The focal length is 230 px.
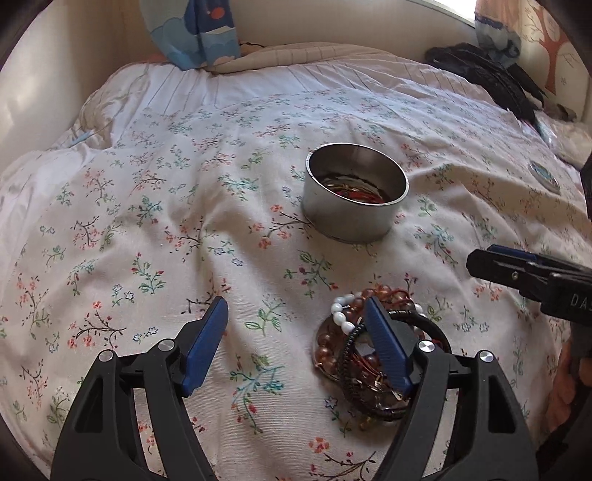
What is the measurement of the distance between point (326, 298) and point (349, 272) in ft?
0.10

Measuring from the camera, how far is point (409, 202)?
0.24m

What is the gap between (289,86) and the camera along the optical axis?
51.4cm

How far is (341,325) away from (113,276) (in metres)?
0.21

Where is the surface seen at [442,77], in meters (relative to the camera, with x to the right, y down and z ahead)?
(0.536, -0.590, 0.531)

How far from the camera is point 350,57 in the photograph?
624 millimetres

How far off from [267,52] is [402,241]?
853mm

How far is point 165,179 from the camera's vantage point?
0.867 ft

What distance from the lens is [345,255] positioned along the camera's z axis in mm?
198

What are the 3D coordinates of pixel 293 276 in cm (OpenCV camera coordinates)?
(0.0, 2.8, 17.7)

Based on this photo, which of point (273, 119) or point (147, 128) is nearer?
point (273, 119)

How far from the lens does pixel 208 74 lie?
623mm

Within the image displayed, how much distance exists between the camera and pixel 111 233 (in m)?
0.19

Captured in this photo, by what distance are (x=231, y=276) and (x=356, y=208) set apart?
0.359 feet

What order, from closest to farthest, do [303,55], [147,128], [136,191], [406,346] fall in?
[406,346] < [136,191] < [147,128] < [303,55]

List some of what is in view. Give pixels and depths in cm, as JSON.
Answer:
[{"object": "flowered bedspread", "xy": [155, 207], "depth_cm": 23.3}, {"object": "round metal tin", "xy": [355, 192], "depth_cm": 23.9}]

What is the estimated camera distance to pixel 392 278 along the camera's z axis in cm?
17.6
